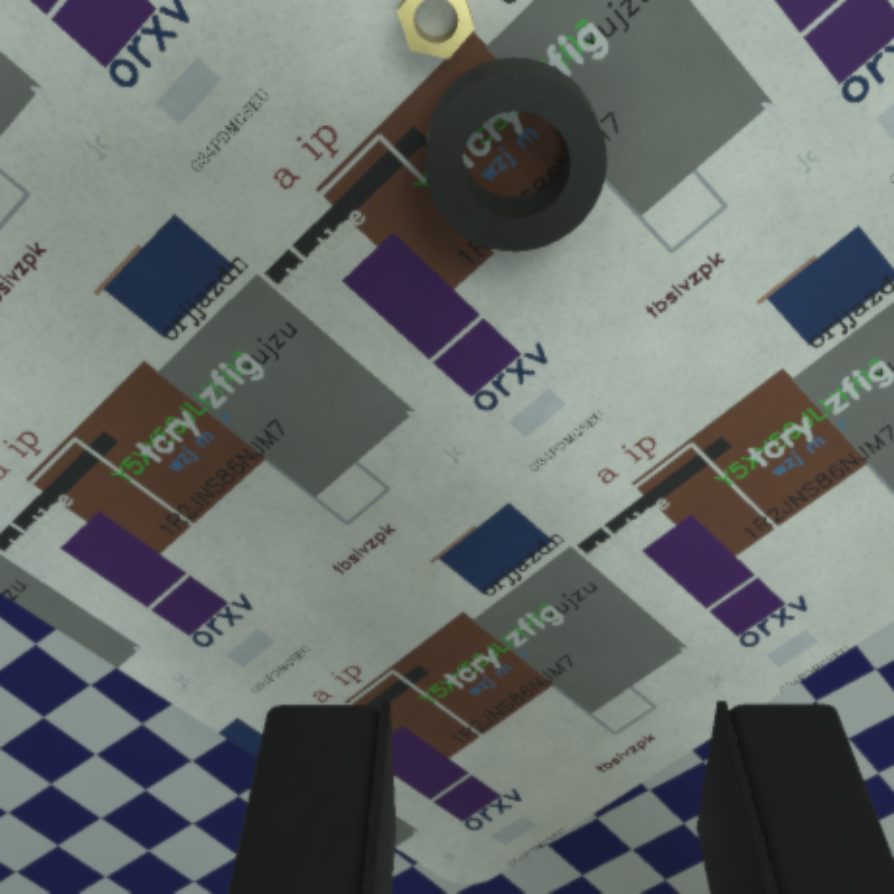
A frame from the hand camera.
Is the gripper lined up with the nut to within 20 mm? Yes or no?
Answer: no
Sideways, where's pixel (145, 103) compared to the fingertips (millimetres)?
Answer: left by 107 mm
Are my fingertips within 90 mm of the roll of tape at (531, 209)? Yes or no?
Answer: no
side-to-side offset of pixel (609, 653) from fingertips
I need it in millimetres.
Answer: right by 44 mm
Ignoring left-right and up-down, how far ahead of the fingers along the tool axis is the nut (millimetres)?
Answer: 231 mm
